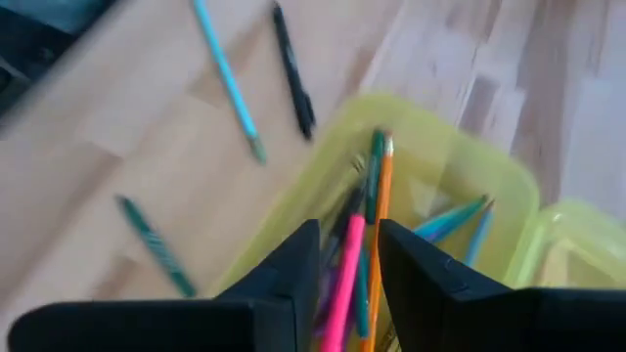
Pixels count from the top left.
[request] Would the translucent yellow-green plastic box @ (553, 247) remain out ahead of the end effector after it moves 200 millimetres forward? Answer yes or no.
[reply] no
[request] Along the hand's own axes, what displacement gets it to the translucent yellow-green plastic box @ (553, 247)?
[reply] 156 millimetres to the right, then 70 millimetres down, then 96 millimetres forward
